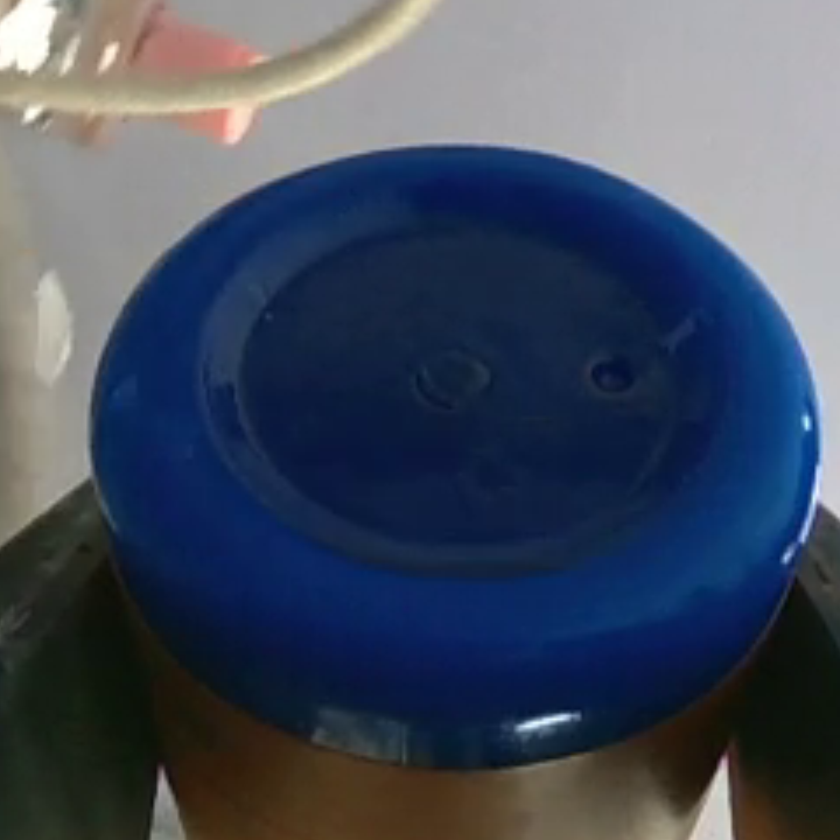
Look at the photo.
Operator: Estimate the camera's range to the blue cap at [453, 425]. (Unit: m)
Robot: Roughly 0.105 metres.
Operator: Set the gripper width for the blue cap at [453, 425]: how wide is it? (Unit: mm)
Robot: Looks like 54 millimetres.
